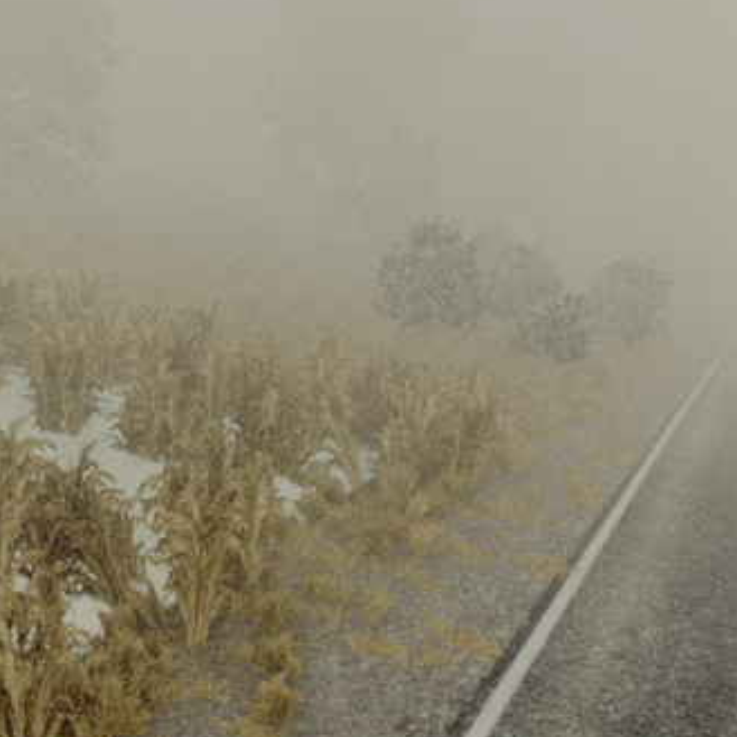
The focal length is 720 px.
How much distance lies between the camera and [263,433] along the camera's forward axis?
11831 millimetres

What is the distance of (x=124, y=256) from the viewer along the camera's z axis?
87.8 feet

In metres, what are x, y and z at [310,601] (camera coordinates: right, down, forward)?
(-0.68, 2.71, 8.00)

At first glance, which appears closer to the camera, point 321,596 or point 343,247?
point 321,596

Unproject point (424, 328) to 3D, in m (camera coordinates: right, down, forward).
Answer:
(1.84, -1.21, 24.28)

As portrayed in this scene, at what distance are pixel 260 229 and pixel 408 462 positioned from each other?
3498 cm

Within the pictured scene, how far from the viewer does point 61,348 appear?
454 inches

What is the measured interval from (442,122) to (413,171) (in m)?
18.8

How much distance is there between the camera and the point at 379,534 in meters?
9.44

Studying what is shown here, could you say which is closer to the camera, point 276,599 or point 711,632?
point 276,599

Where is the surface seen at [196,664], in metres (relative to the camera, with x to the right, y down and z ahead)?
(-1.67, 2.87, 6.59)

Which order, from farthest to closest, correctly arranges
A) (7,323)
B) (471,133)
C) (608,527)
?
(471,133) → (7,323) → (608,527)

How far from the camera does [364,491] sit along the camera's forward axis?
37.6ft

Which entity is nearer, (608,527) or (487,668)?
(487,668)

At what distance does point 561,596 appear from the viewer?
29.3 feet

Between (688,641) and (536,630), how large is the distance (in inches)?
74.9

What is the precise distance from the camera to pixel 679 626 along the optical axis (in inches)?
341

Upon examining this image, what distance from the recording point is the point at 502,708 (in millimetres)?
6596

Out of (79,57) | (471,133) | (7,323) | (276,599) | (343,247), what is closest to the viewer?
(276,599)

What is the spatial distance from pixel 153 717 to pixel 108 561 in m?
2.28

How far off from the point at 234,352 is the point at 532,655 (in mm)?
7674

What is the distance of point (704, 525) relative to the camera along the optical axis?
39.8 feet

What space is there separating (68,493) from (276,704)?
11.1 ft
